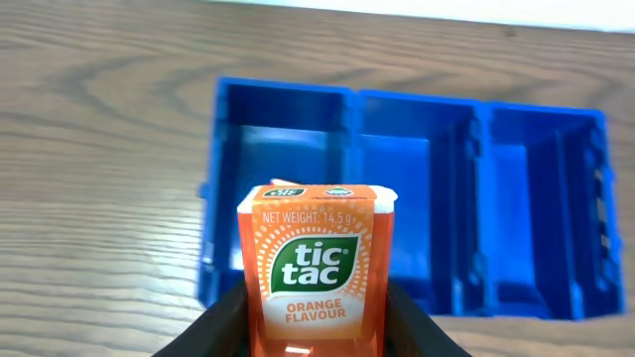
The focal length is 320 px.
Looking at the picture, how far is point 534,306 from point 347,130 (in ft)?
0.746

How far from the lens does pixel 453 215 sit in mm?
262

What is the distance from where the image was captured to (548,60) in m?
0.349

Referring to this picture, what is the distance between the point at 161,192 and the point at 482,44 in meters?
0.364

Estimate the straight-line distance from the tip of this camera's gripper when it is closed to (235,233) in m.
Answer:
0.197

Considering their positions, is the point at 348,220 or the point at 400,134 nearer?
the point at 348,220

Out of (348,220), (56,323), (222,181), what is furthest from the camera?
(56,323)

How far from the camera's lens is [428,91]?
1.086 feet

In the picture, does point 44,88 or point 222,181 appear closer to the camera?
point 222,181

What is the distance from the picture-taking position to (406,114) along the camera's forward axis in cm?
26.5

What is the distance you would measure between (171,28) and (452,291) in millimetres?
356

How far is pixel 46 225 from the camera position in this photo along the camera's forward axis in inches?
11.04

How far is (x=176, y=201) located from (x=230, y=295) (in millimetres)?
233

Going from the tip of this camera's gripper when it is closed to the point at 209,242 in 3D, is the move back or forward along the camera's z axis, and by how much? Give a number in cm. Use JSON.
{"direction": "forward", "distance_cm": 11.4}

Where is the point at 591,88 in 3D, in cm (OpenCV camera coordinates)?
(30.6, -9.9, 34.7)

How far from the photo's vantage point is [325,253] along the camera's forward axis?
0.077 m

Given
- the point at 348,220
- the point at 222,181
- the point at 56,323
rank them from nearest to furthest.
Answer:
the point at 348,220 → the point at 222,181 → the point at 56,323

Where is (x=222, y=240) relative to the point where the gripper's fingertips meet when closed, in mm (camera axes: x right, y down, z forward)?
(-66, 10, 144)

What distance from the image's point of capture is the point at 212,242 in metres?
0.212

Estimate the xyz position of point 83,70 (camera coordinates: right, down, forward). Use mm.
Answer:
(-219, -105, 307)

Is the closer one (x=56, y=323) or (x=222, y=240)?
(x=222, y=240)

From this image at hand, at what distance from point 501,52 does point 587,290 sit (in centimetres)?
24.5

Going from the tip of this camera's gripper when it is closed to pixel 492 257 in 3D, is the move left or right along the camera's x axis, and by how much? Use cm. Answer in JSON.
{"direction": "right", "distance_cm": 12.7}

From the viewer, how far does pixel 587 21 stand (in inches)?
13.33

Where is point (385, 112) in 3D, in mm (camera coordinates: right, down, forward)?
(61, -54, 262)

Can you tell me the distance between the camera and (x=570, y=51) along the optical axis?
13.91 inches

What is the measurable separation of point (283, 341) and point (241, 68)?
0.946 ft
